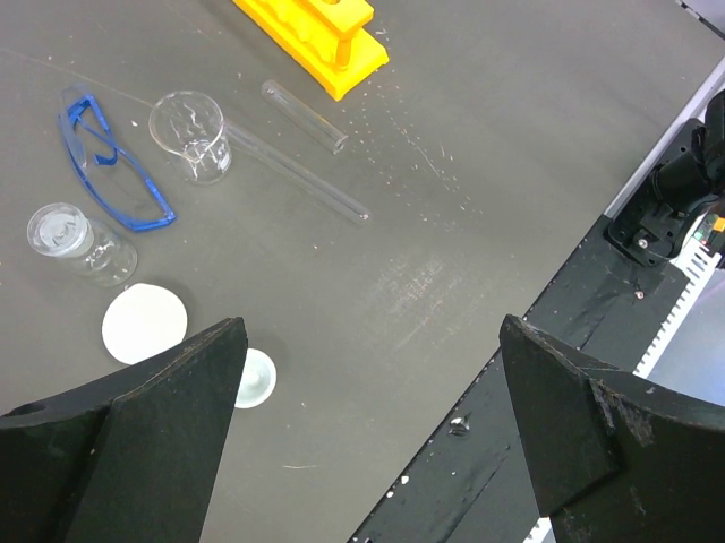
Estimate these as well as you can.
Tell me how far into the scene the spot at (442, 67) sits, measured from the camera. (in inches)
~19 inches

Depth check: which is nearer the camera, the spot at (61, 248) or the spot at (73, 130)?
the spot at (61, 248)

Next, the distance between the spot at (679, 186) and the spot at (73, 130). (in inches)
~23 inches

What is the distance between the camera and the spot at (417, 336)? (in inches)
~16 inches

distance camera the spot at (100, 48)
(in inches)
~17 inches

